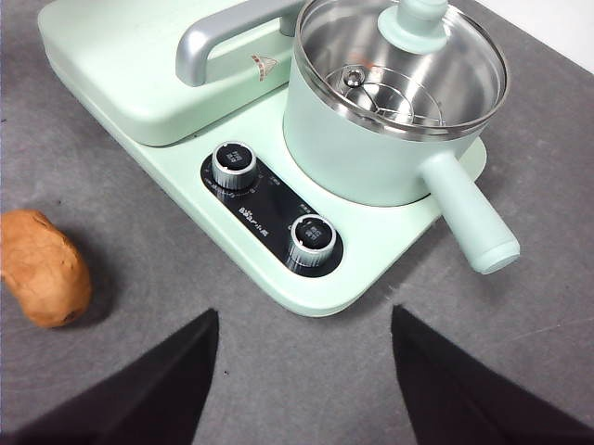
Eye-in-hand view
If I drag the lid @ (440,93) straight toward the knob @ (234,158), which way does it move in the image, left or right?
left
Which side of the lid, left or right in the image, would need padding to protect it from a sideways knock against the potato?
left
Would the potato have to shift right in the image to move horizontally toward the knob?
yes
